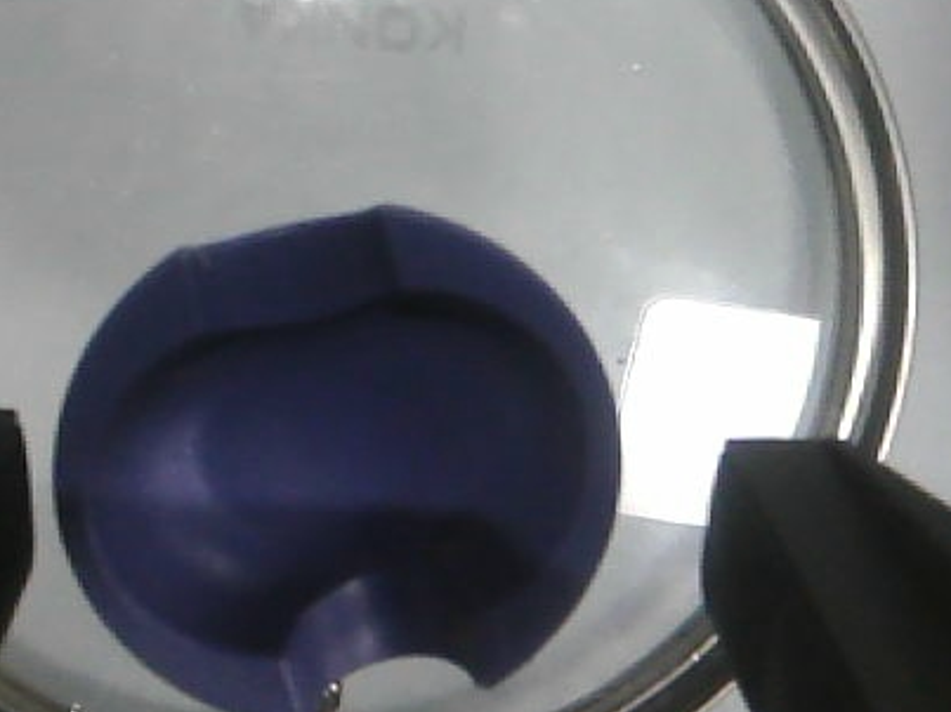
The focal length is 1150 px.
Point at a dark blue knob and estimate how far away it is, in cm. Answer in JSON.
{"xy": [338, 465], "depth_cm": 12.2}
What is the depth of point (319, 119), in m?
0.175
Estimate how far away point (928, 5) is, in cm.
17.5
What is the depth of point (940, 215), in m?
0.182
